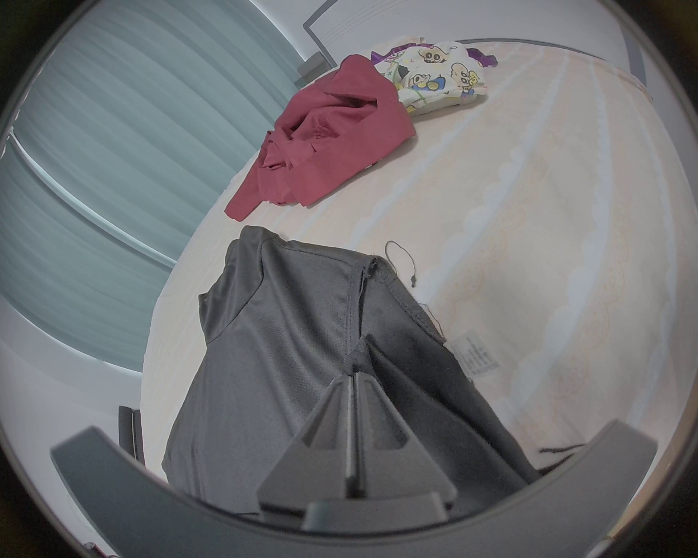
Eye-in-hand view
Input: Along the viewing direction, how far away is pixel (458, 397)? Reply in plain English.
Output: About 0.075m from the camera.
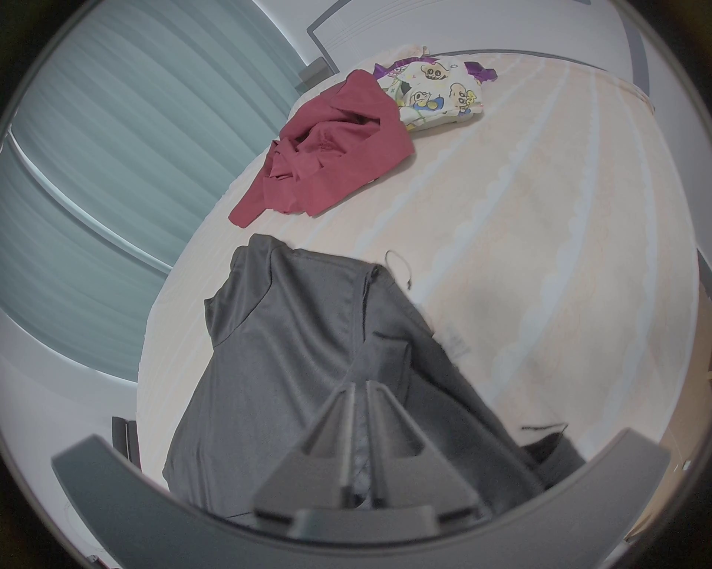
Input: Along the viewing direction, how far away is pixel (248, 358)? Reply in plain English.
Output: About 0.185m from the camera.
